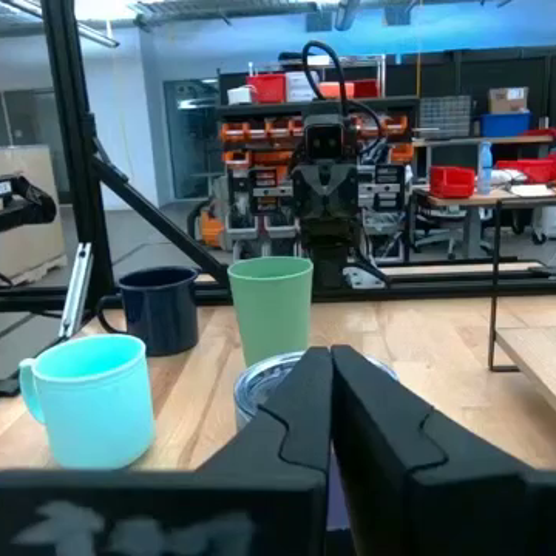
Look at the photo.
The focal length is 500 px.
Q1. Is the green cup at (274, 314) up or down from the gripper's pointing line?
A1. The gripper should go down.

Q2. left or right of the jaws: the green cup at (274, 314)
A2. From what I can see, left.

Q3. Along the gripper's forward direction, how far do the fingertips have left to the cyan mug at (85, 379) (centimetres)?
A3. 21.1 cm in the pointing direction.

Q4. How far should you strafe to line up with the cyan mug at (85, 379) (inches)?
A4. It's 5.8 in left.

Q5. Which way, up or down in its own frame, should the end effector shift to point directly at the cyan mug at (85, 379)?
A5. It's down in the gripper's frame.

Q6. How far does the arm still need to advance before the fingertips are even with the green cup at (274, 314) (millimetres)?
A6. 337 mm or so.

